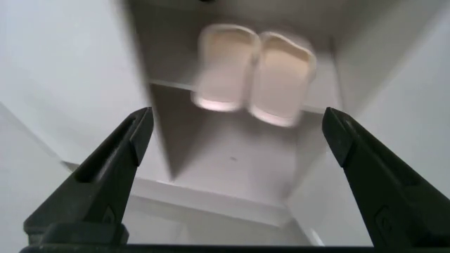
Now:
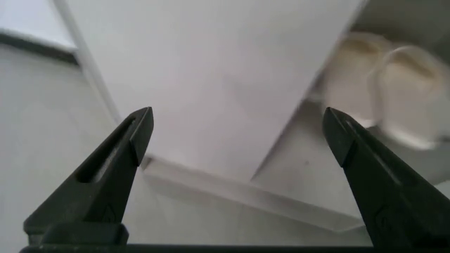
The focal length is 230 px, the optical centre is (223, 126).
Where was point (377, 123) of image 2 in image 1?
[245, 106]
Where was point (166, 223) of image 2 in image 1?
hidden
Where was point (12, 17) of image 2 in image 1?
out of view
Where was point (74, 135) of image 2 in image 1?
[17, 155]
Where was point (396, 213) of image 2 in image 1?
on the gripper
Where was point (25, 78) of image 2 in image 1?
out of view
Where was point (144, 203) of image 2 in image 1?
hidden
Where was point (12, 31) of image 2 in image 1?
out of view
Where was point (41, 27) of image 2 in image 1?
out of view
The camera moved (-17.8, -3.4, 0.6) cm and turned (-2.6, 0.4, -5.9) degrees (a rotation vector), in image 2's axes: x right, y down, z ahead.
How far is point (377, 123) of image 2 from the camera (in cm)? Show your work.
Same point in image 1: (245, 106)
Lens distortion: small
Corrected for the turn = (245, 106) rotated by (2.6, -0.4, 5.9) degrees = (246, 98)
Shift in x = 246 - 377 = -131 px
Pixels from centre = 246 - 223 = 23 px
Depth = (focal length * move right - pixels from centre * move ahead) / shift = (230 * (-17.8) - 23 * 0.6) / (-131) = (-4094 - 13.8) / (-131) = -4107.8 / (-131) = 31.4 cm
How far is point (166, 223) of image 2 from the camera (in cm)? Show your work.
Same point in image 1: hidden, so can't triangulate
Depth by eye ≈ 53.0 cm
